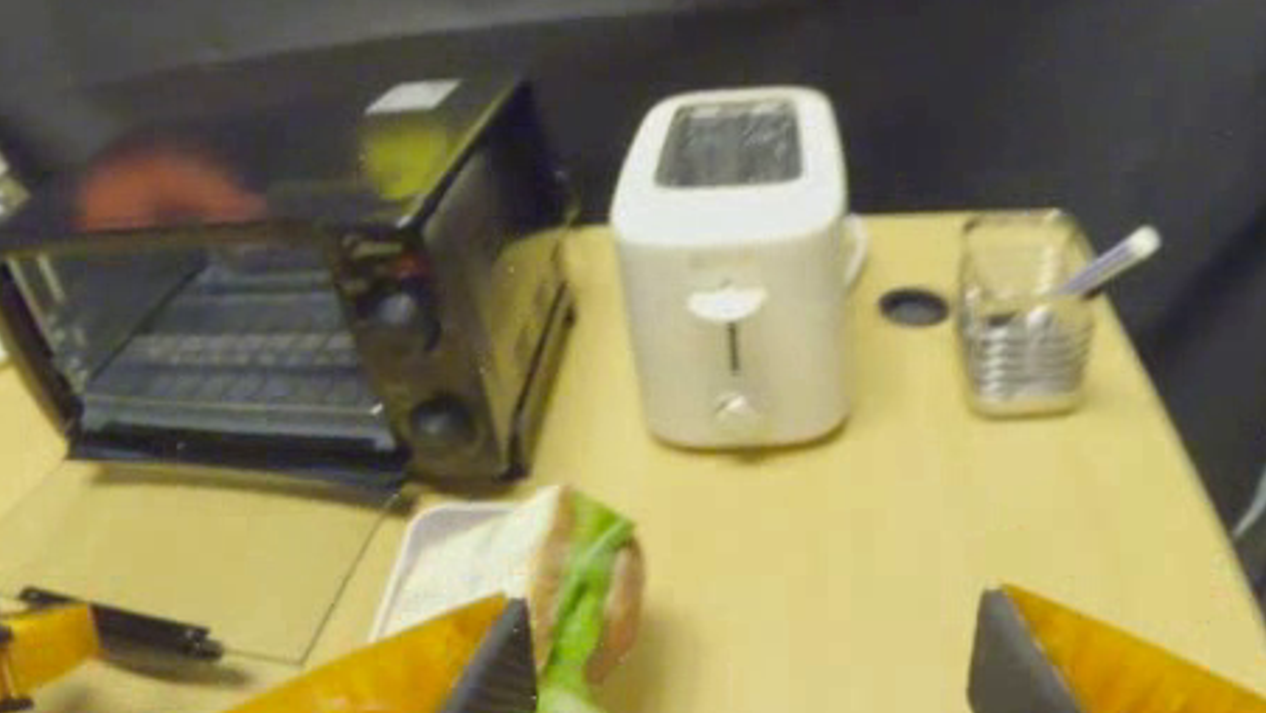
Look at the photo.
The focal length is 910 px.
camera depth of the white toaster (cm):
45.2
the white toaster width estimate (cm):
12.2
